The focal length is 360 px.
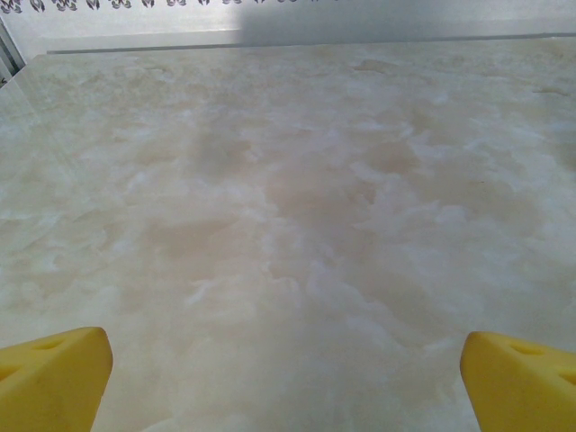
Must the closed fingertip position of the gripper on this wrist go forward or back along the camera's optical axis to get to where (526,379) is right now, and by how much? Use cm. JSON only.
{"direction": "back", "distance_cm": 2.3}

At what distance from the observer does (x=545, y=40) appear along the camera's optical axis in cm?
37.7

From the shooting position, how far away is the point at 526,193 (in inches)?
8.80

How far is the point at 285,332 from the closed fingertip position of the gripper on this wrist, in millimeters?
75

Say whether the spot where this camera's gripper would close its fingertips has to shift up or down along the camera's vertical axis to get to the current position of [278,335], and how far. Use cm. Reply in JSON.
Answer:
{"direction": "down", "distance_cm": 2.0}

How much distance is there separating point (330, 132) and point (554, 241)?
0.161 meters

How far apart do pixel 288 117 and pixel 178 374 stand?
8.26 inches

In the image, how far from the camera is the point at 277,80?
0.334 meters

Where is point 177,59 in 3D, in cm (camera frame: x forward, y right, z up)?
(37.2, -11.0, 16.8)

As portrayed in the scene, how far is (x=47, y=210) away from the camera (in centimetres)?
22.7

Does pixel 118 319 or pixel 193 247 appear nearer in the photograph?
pixel 118 319

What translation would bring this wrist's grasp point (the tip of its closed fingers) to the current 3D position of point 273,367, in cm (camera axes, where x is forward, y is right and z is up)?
(6.2, -0.5, -3.1)

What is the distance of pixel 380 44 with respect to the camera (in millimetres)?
384

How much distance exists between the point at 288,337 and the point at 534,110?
0.279 meters

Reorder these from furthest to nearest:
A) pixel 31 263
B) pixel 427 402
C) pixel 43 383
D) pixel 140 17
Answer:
pixel 140 17
pixel 31 263
pixel 427 402
pixel 43 383

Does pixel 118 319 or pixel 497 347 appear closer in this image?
pixel 497 347

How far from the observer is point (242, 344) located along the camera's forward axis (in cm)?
16.3

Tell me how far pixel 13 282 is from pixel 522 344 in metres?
0.229

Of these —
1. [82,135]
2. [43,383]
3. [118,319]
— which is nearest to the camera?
[43,383]

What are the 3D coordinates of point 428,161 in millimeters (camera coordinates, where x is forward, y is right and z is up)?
(247, 103, 40)

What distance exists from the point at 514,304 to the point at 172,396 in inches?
6.52

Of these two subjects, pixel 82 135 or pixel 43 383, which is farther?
pixel 82 135

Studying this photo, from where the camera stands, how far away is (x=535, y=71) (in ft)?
1.089

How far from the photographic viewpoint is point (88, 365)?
0.085m

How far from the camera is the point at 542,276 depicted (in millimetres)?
182

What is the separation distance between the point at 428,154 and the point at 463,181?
0.033 meters

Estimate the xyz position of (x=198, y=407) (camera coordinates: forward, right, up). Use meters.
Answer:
(0.146, -0.035, -0.078)
